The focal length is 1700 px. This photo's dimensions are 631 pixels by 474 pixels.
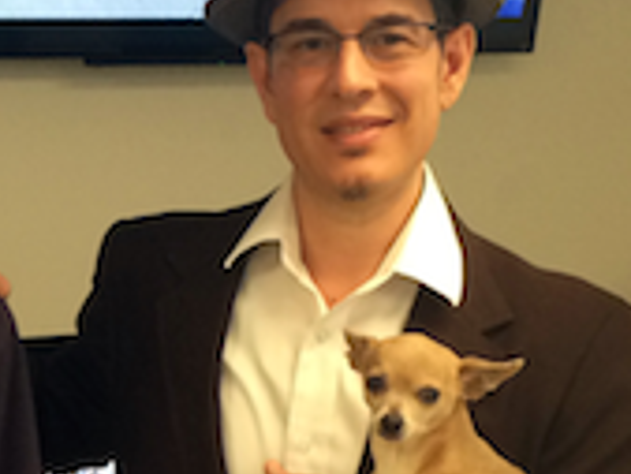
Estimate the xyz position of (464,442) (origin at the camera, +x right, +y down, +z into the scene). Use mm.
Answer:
(137, 195, 1662)

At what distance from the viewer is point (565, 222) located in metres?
4.21

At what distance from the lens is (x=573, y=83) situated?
4.15m

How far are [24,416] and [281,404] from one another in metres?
0.27

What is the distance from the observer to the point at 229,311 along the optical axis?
5.91ft

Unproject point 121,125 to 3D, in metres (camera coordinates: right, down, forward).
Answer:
(-0.40, -0.23, 3.50)

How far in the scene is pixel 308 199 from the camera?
5.94ft

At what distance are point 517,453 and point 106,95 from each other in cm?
193

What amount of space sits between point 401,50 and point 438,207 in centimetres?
17

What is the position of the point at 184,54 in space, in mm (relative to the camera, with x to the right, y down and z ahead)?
(-266, -370, 3487)

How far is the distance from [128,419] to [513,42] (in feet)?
7.58

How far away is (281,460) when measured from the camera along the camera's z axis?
1.74 m

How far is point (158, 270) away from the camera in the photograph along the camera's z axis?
1.87 m

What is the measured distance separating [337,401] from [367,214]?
0.19 m

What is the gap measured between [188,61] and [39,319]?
0.61 m

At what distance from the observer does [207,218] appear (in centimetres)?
192

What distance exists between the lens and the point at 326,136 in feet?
5.69

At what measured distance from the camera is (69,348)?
6.53 feet
